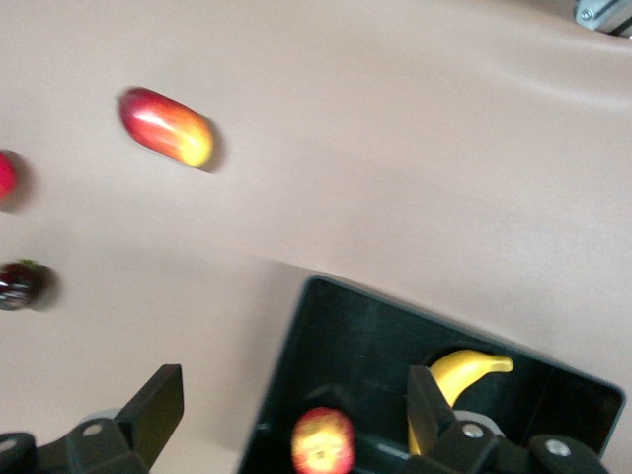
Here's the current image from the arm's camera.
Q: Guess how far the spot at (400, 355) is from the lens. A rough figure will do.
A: 0.47 m
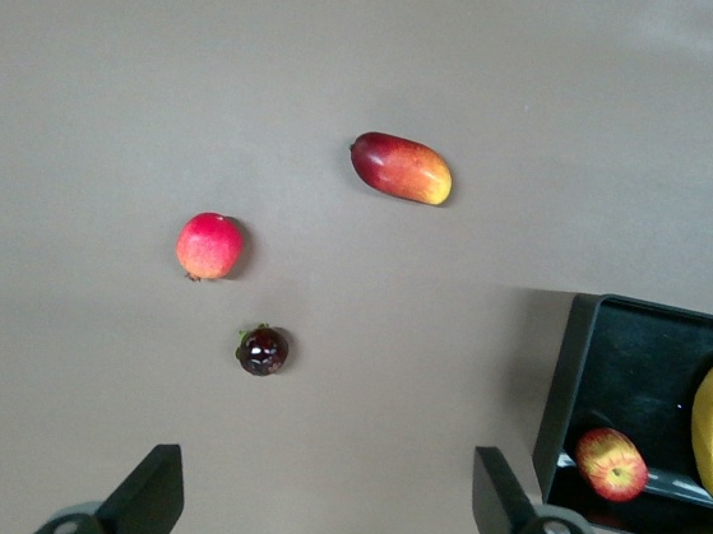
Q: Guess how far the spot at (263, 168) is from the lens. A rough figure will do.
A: 0.62 m
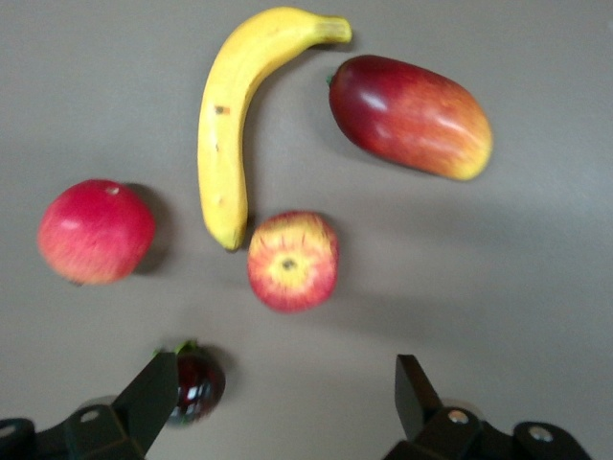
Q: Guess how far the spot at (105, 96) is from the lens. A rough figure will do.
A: 0.30 m
